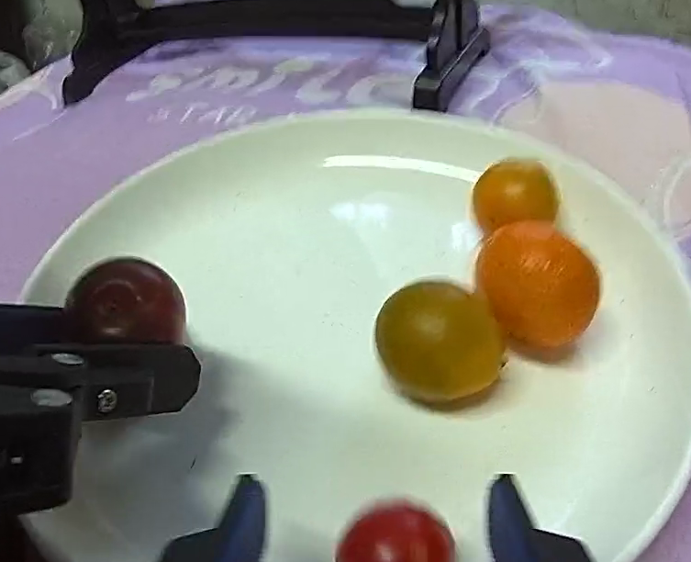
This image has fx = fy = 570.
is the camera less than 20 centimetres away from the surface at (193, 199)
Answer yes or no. No
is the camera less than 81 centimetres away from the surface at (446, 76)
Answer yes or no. Yes
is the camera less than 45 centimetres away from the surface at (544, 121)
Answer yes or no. Yes
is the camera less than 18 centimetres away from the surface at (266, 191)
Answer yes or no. No
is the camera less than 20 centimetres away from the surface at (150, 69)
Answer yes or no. No
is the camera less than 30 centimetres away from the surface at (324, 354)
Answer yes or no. Yes
